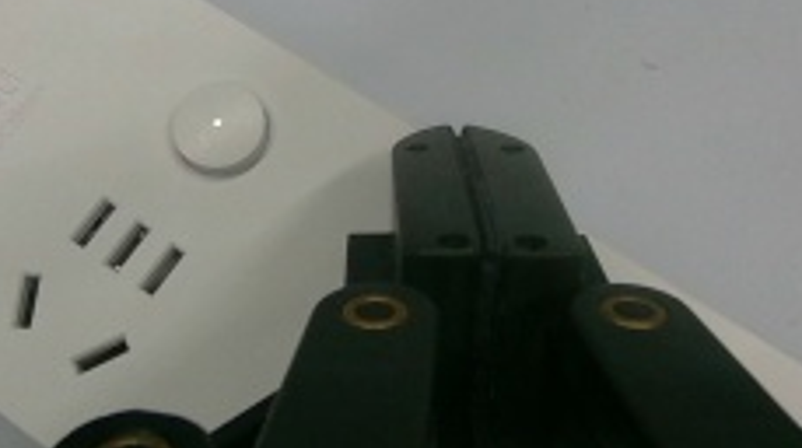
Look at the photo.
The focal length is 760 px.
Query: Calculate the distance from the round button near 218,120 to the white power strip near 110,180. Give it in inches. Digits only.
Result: 0.7
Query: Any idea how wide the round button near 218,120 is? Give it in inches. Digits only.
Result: 0.6
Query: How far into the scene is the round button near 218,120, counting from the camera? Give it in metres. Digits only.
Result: 0.114
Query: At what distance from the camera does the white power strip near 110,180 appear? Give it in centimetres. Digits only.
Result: 11.3
